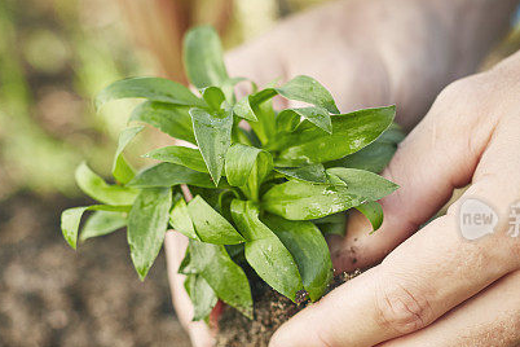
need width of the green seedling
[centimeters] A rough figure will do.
11 centimeters
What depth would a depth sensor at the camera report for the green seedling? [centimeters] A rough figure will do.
30 centimeters
